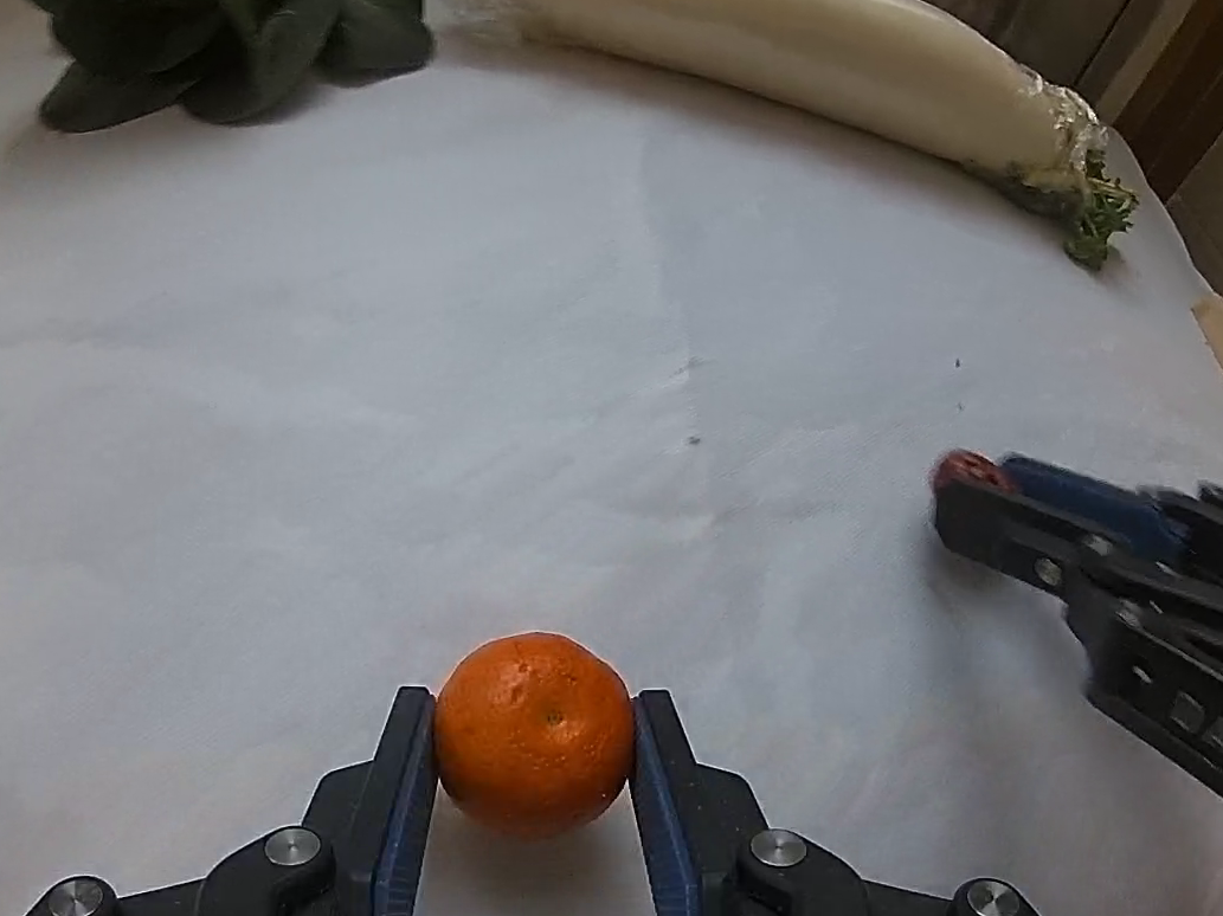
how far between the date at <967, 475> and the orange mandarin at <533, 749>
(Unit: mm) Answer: That's roughly 131 millimetres.
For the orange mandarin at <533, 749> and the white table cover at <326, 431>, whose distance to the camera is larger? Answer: The white table cover is the more distant one.
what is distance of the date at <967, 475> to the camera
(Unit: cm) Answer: Maybe 15.9 centimetres.
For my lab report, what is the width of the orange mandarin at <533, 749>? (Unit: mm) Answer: Approximately 31 millimetres.
